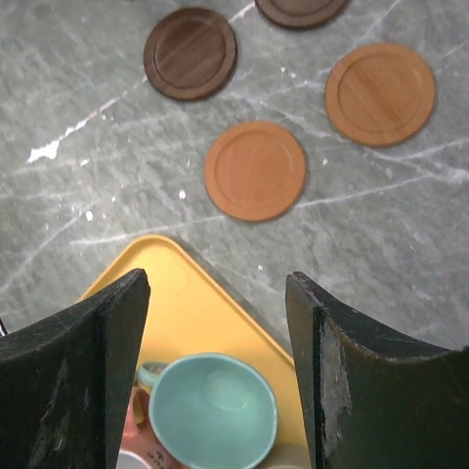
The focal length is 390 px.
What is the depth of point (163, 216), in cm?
35.8
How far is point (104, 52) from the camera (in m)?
0.38
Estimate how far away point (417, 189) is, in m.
0.32
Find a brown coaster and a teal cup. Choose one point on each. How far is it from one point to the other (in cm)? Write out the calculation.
Brown coaster: at (381, 88), depth ≈ 32.6 cm
Teal cup: at (214, 410), depth ≈ 32.7 cm
Difference in the image plane ≈ 31.0 cm
Depth difference = 32.7 - 32.6 = 0.1 cm
Straight-line distance = √(difference in the image plane² + depth difference²) = √(31.0² + 0.1²) = 31.0 cm
